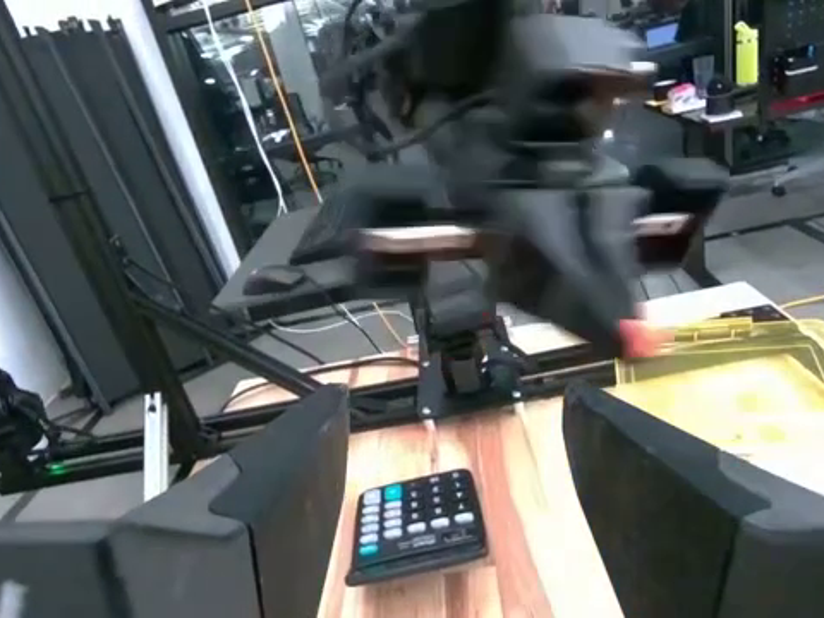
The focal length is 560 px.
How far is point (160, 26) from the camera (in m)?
3.270
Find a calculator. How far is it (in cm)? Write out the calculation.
Pixel: (416, 517)
Opposite edges: (354, 538), (482, 511)
Size in the image = √((482 - 354)² + (538 - 511)²) = 131 px
Actual size ≈ 11.5 cm
Distance from the camera = focal length × actual size / size in the image = 560 × 11.5 / 131 = 49.2 cm
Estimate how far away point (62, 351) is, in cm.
275.6
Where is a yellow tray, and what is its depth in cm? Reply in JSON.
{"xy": [744, 404], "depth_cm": 56.4}
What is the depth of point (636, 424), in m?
0.084
